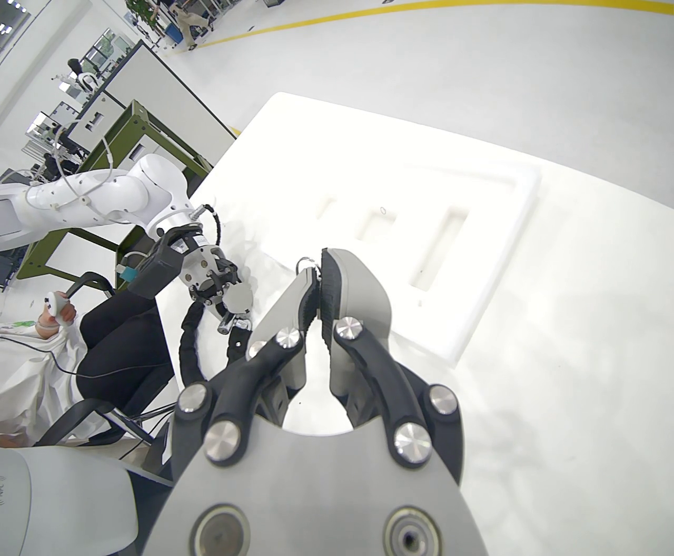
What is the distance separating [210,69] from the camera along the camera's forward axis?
3561 millimetres

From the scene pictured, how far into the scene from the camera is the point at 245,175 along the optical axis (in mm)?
587

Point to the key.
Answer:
(305, 262)

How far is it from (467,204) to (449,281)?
0.088 meters

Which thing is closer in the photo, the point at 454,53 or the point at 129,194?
the point at 129,194

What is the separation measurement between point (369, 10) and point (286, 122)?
2.202 meters

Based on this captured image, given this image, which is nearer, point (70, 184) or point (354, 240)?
point (354, 240)

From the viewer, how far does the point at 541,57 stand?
951 millimetres

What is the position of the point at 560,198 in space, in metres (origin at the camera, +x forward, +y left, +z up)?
(0.237, -0.242, 0.072)

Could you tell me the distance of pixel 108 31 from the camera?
3.920m

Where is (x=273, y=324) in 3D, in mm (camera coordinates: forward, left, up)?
(95, 19, -21)

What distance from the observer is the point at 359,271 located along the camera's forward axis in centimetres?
10.7

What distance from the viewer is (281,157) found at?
53.7cm

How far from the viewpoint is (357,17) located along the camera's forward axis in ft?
6.297

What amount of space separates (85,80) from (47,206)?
19.982 ft

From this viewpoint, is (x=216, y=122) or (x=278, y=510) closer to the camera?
(x=278, y=510)

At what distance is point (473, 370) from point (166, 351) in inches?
29.22

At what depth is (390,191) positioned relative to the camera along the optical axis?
319 mm
